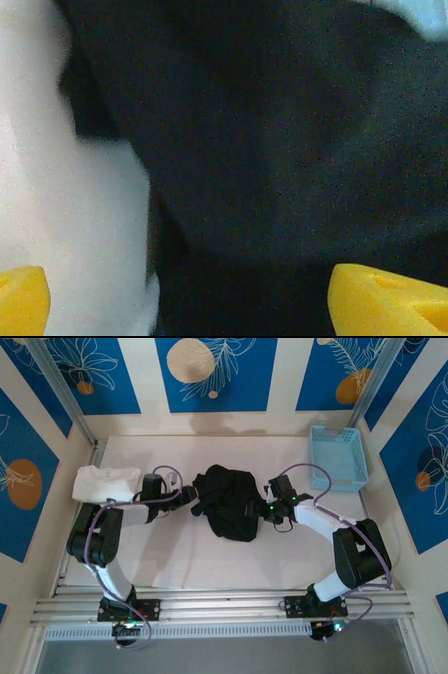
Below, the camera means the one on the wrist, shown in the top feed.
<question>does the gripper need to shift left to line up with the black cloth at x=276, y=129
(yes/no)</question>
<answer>No</answer>
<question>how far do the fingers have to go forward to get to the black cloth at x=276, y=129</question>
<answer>3.6 centimeters</answer>
